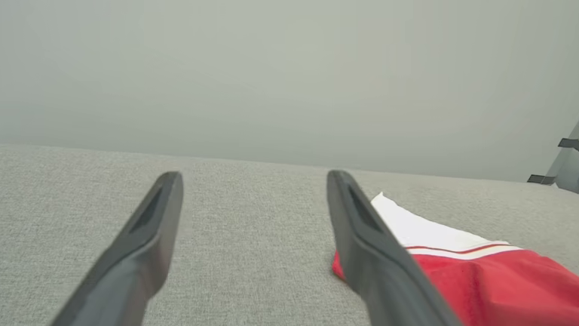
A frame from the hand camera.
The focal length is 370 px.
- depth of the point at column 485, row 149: 0.809 m.
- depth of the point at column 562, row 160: 0.861 m.
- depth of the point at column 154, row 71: 0.614 m.
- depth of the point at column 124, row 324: 0.064 m.
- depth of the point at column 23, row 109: 0.608 m.
